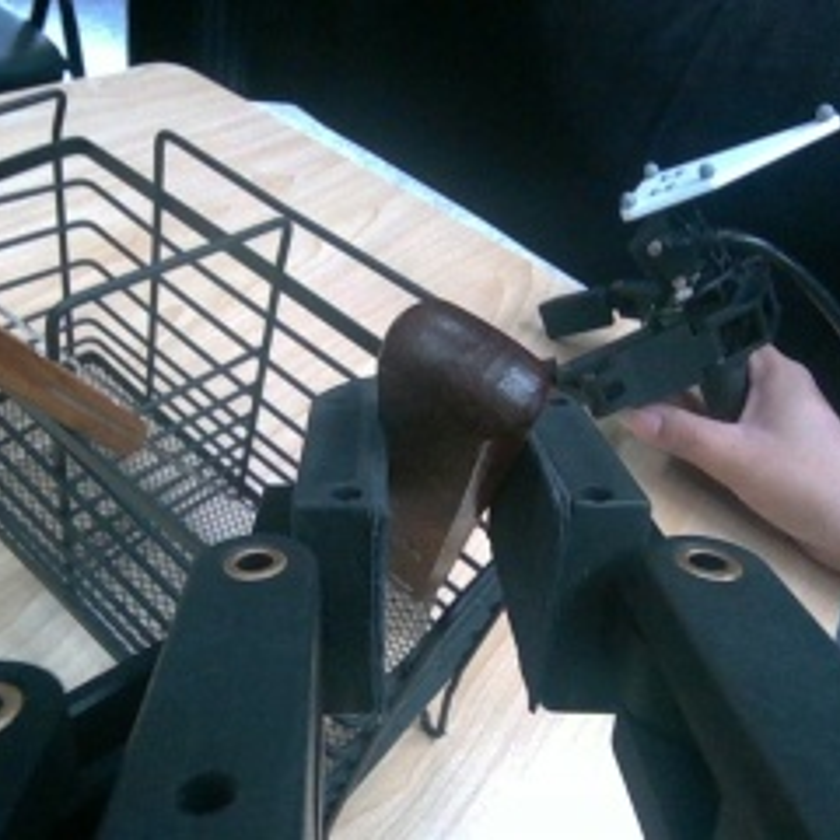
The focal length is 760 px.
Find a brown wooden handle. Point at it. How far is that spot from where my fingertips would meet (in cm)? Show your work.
Where the fingertips would meet: at (432, 471), depth ≈ 11.4 cm
Brown wooden handle: at (463, 383), depth ≈ 8.5 cm
Forward = object depth - fingertip depth = 8.5 - 11.4 = -2.9 cm
Right of the fingertips ≈ 0.1 cm
Down from the fingertips ≈ -1.2 cm
Total distance = √(forward² + right² + down²) = √((-2.9)² + 0.1² + (-1.2)²) = 3.1 cm
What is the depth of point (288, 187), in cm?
51.8
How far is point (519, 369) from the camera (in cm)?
8.5
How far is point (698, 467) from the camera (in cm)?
36.7
